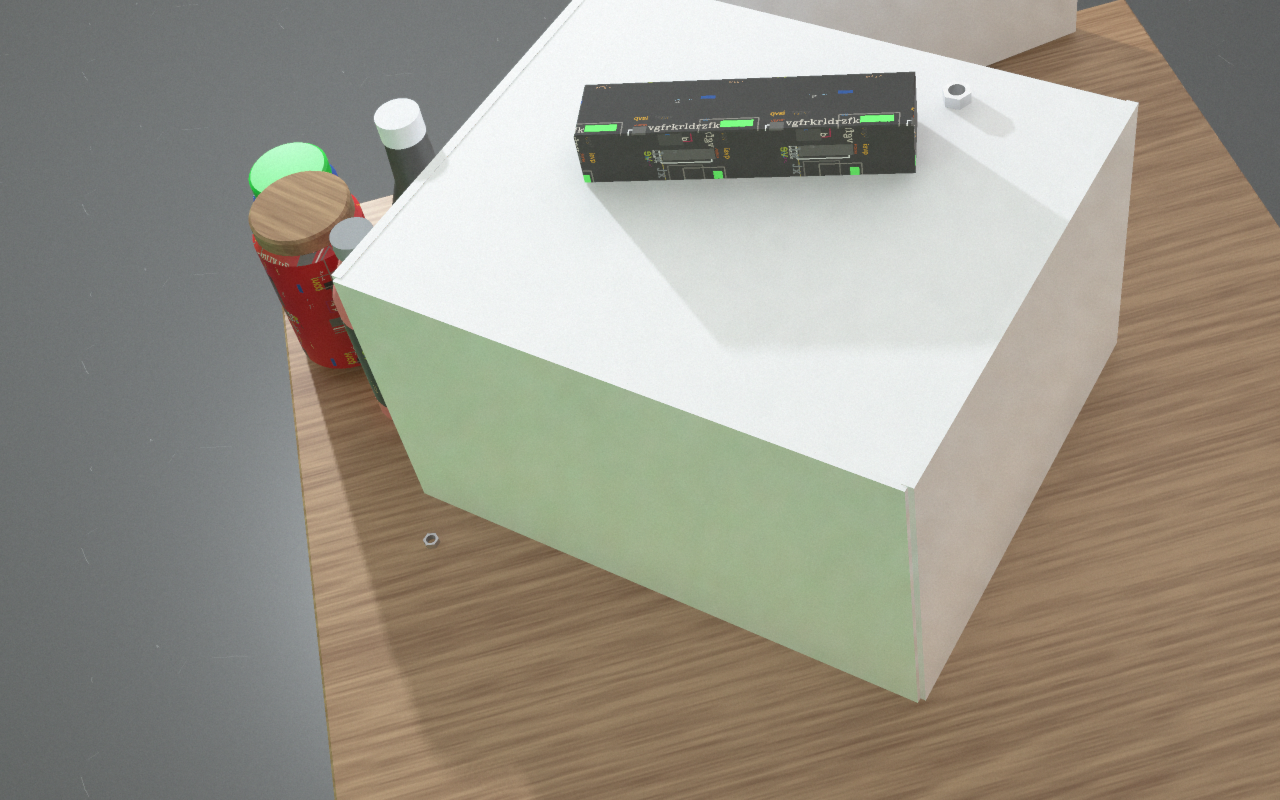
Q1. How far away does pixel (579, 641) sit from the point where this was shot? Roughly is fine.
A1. I'd say 1092 millimetres.

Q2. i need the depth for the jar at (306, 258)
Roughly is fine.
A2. About 1182 millimetres.

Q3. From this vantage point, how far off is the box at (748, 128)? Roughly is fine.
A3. Estimated at 992 millimetres.

